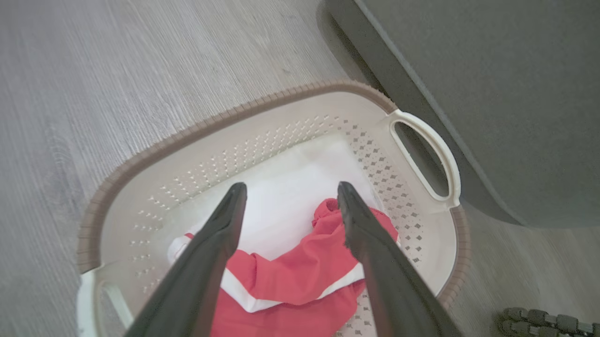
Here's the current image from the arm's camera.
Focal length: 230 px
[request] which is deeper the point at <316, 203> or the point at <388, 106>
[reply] point at <316, 203>
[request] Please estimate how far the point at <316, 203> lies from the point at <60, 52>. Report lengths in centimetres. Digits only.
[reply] 41.6
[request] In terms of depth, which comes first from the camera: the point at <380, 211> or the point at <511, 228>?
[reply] point at <380, 211>
